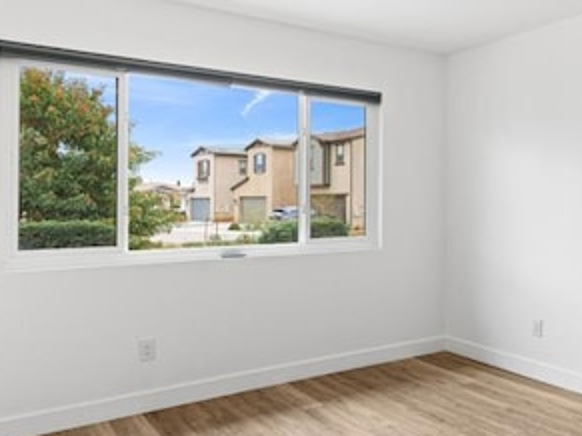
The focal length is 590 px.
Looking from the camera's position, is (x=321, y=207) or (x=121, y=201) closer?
(x=121, y=201)

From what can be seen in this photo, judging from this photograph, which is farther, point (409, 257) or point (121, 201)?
point (409, 257)

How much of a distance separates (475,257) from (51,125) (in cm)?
296

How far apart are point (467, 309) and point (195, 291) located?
6.84 ft

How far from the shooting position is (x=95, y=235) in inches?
145

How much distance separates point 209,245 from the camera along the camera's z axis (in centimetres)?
403

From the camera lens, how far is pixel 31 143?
3530 mm

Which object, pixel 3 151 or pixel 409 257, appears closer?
pixel 3 151

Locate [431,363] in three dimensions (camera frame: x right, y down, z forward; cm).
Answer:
(107, 110, 441)

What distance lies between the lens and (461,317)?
15.1 ft

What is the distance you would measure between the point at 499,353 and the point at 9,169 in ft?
10.8

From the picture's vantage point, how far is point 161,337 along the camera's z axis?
3735 mm

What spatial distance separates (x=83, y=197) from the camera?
3655 millimetres

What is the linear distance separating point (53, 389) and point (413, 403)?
78.3 inches

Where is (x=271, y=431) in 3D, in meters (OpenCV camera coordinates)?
(-0.08, 1.14, 3.31)

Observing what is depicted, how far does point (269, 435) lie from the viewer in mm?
3255

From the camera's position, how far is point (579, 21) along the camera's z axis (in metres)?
3.51

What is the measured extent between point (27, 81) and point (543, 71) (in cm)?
312

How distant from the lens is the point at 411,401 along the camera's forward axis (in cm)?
362

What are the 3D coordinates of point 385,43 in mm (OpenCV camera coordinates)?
(722, -1319, 4392)

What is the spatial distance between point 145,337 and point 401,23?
2529 millimetres
